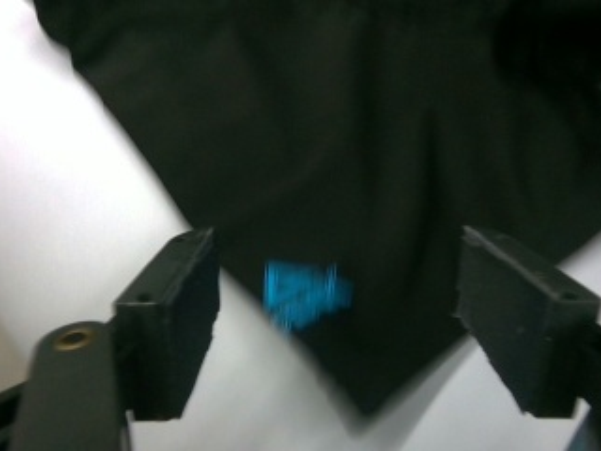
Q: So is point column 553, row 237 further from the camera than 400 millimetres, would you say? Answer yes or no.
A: no
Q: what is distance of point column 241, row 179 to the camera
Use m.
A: Its depth is about 0.20 metres.
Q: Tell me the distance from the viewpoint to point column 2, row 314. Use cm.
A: Around 18 centimetres.
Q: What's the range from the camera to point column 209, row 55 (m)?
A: 0.25 metres from the camera.
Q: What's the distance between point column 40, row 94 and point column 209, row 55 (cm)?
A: Looks like 10 centimetres.
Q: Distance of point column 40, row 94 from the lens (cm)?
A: 24 centimetres, roughly.
